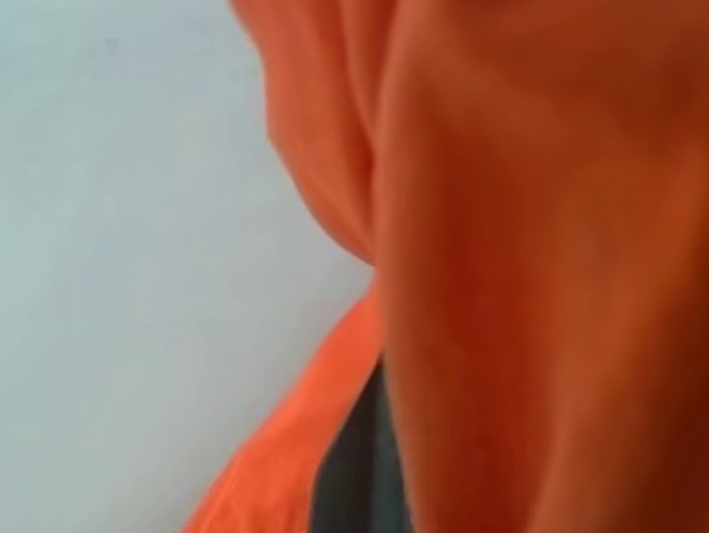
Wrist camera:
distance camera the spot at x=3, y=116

The camera is 32 centimeters from the spot at x=3, y=116.

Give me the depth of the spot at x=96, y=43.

31 centimeters.

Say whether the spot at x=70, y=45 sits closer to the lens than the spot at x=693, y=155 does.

no

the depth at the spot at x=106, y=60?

Estimated at 31 centimeters.

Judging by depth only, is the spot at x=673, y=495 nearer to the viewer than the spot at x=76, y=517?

yes

